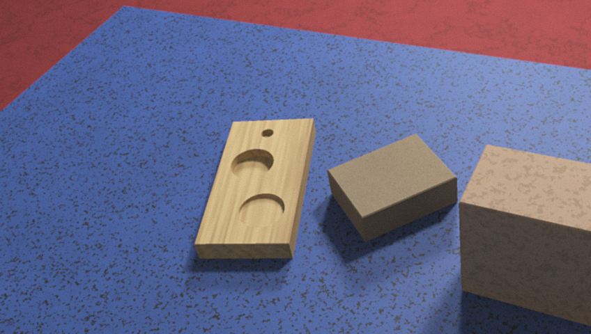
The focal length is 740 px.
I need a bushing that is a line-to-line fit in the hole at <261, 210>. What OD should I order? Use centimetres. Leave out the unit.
3.5

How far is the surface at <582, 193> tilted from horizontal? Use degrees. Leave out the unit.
0

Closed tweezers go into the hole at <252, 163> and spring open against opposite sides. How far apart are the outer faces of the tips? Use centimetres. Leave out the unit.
3.5

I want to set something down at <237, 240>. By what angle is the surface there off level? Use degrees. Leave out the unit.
2

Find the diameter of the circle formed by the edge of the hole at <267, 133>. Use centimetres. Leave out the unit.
1.1

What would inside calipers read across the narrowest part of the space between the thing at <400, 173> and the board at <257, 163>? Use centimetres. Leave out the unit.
2.1

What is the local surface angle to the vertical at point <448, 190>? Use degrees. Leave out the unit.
0

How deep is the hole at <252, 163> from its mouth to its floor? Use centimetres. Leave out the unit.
0.8

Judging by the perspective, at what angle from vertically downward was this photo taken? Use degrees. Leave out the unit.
49

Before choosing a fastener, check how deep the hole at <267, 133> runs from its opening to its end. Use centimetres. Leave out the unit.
0.5

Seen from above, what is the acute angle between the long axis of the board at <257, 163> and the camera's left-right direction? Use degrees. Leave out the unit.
82

